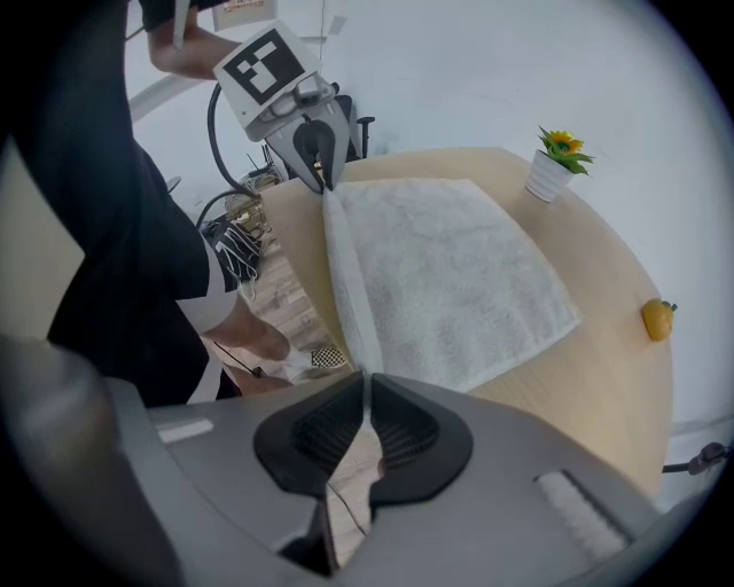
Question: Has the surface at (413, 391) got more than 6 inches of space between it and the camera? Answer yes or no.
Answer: no

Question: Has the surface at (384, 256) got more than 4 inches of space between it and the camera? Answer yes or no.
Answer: yes

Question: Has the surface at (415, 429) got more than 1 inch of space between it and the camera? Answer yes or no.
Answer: yes

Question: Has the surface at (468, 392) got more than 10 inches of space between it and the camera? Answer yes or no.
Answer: no

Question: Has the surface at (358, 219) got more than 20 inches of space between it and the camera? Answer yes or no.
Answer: no

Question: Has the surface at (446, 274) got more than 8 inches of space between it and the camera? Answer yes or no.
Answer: no

